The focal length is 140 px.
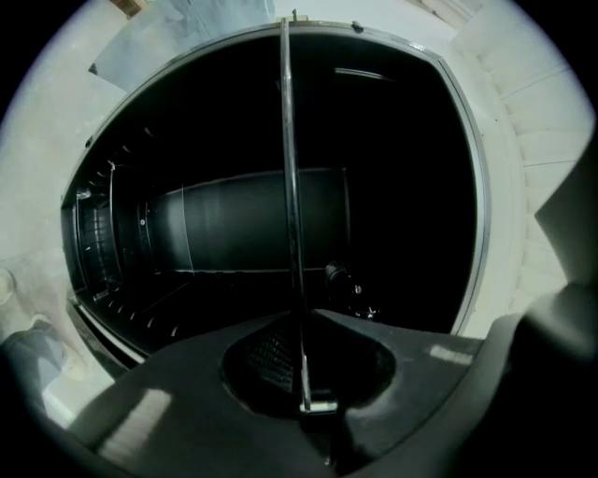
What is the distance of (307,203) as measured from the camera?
36.4cm

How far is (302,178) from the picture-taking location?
1.166 ft

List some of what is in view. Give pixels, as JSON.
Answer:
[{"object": "shelf", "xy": [291, 188]}]

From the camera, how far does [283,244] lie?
0.377 m

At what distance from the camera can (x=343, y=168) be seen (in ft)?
1.139

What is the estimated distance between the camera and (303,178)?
355 millimetres
